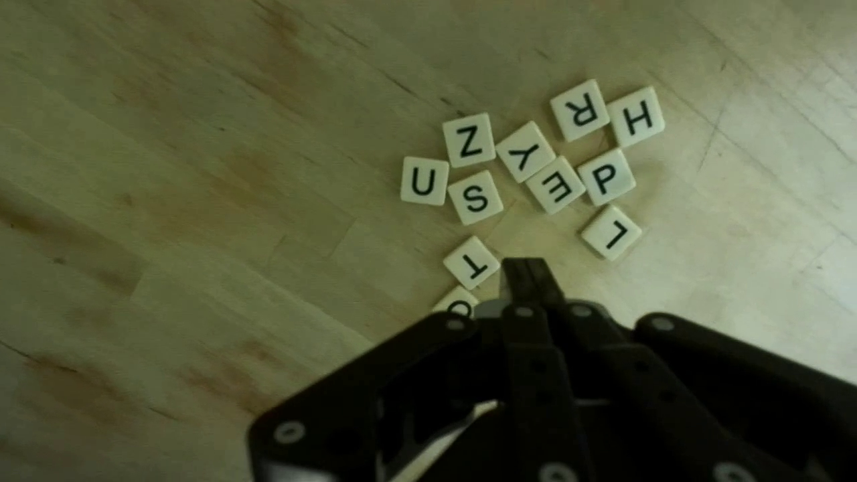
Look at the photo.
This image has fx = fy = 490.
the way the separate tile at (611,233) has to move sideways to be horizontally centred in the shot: left.
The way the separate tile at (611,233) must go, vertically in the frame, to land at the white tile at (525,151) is up.
